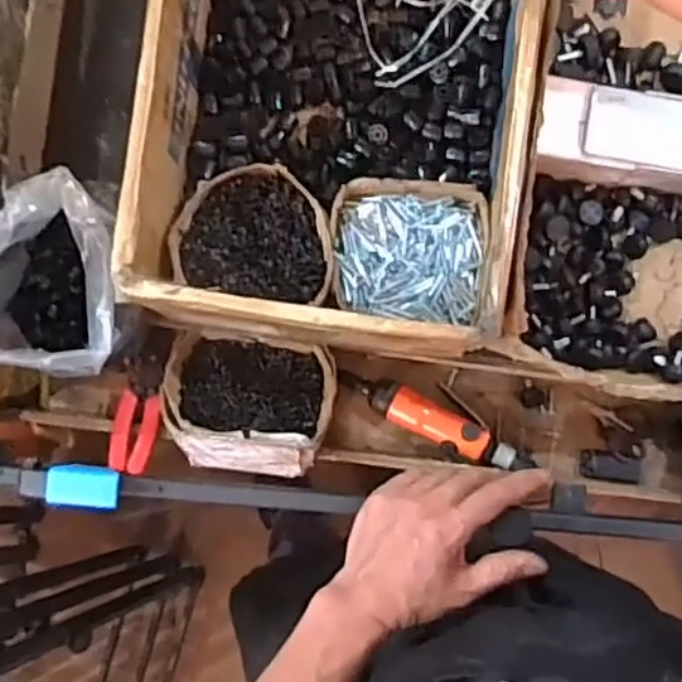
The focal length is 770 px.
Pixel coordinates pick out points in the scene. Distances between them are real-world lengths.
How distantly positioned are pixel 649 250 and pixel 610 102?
0.563 feet

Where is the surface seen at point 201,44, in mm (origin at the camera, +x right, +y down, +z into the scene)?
(-147, -314, 853)

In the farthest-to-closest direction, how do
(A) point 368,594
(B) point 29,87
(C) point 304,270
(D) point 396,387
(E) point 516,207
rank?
(B) point 29,87
(D) point 396,387
(C) point 304,270
(E) point 516,207
(A) point 368,594

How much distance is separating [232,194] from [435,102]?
241 mm

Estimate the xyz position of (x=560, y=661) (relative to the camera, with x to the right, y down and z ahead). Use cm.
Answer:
(12.2, 17.8, 41.3)

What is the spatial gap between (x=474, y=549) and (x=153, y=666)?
1097 mm

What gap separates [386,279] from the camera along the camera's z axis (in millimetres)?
790

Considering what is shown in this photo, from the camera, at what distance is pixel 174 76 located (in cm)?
78.3

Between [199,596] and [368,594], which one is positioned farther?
[199,596]

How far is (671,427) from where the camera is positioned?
878mm

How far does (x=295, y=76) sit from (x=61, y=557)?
1.07 meters

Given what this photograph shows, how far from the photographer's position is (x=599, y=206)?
843 millimetres

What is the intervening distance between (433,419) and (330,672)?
37.6cm

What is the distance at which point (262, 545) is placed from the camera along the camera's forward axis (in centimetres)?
149.3

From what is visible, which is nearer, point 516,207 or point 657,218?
point 516,207

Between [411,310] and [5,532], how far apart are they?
1.01 meters

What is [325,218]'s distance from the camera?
79.4cm

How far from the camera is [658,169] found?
811mm

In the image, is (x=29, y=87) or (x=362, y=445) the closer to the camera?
(x=362, y=445)

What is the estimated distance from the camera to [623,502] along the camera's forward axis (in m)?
0.87

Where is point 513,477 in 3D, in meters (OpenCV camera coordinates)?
(0.134, 0.106, 0.587)

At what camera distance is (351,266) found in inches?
31.20

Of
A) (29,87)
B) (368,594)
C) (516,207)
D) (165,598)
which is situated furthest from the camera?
(165,598)
